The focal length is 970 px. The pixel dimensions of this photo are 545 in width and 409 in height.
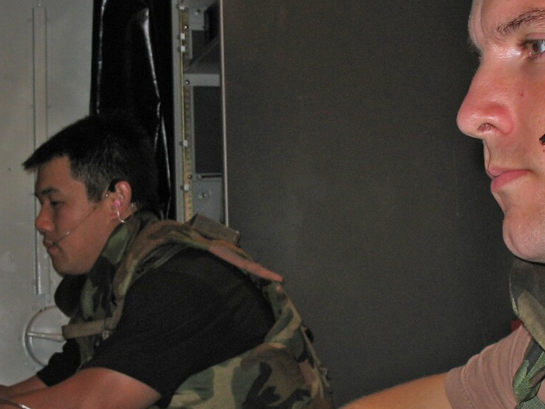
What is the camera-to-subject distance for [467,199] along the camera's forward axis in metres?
3.36

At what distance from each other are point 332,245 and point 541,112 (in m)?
2.17

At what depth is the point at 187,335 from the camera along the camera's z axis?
2500 mm

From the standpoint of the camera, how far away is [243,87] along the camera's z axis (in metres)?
3.27

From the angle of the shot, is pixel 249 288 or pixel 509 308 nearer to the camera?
pixel 249 288

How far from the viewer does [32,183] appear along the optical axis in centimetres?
432

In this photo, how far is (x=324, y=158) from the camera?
328 cm

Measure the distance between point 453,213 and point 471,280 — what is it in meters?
0.23

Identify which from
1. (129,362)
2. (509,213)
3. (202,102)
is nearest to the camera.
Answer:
(509,213)

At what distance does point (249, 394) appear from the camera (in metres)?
2.49

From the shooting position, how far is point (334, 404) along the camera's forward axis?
289 cm

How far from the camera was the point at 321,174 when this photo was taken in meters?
3.27

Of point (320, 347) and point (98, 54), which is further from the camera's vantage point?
point (98, 54)

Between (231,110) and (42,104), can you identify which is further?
(42,104)

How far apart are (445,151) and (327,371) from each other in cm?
85

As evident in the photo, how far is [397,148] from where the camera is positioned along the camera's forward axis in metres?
3.33

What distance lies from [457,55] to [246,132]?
79 centimetres

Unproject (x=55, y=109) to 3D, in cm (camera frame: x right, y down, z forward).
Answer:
(-96, -42, 441)

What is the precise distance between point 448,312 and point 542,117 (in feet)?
7.46

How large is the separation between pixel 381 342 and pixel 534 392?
6.49ft

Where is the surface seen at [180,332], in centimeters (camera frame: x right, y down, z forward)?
(-24, 33, 249)

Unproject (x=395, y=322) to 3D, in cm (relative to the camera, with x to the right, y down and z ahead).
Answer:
(42, 40, 326)

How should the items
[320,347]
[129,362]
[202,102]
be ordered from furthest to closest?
[202,102], [320,347], [129,362]
